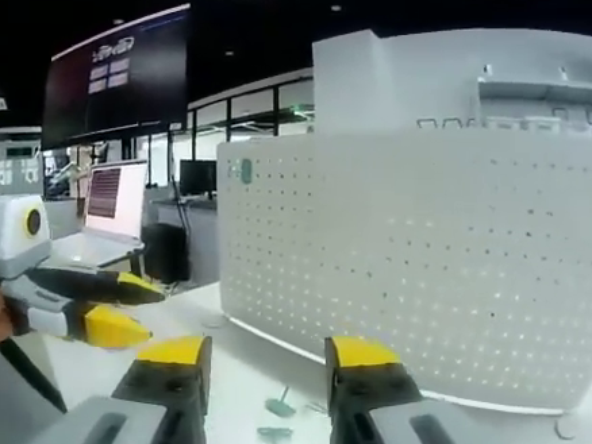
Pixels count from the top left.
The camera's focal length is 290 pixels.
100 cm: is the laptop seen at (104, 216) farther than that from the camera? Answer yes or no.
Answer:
No.
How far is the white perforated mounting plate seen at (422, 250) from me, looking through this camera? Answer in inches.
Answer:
13.1 in.
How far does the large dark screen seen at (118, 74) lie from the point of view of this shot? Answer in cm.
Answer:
58.4 cm.
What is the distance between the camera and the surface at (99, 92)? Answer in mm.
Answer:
599 mm.
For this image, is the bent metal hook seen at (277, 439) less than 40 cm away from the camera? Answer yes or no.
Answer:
Yes.
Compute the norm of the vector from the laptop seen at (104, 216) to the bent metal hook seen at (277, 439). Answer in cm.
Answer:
80.3 cm.
